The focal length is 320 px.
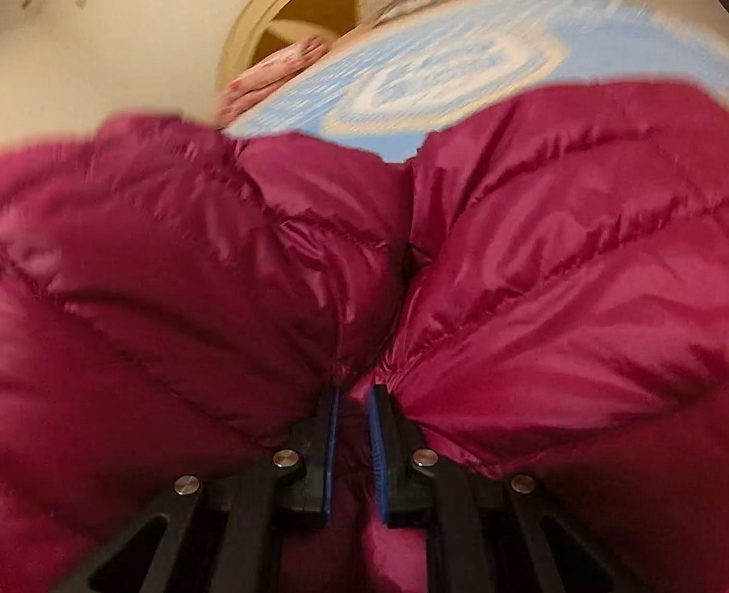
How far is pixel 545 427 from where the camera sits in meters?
0.069

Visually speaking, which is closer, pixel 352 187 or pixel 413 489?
pixel 413 489

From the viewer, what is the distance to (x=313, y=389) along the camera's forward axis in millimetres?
107

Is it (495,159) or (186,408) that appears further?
(495,159)

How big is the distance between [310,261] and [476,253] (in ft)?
0.200

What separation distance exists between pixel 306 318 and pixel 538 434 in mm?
84

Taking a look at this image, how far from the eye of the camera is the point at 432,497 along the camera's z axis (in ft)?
0.211

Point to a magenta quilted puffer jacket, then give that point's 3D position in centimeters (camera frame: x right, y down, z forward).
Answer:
[556, 266], at (6.3, -1.0, 9.2)

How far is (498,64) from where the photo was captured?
0.245 metres

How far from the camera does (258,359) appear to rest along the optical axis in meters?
0.100

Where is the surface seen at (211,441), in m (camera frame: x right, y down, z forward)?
(-0.044, 0.042, 0.078)

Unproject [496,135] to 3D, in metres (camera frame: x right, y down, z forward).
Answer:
(0.060, -0.073, 0.123)

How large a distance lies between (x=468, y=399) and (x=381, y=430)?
28 millimetres

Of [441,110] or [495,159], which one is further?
[441,110]

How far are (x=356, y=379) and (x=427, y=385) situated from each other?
0.090 ft

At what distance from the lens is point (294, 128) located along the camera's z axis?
0.426 m

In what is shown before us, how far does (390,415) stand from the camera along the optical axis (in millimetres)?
94

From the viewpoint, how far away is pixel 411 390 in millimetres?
105
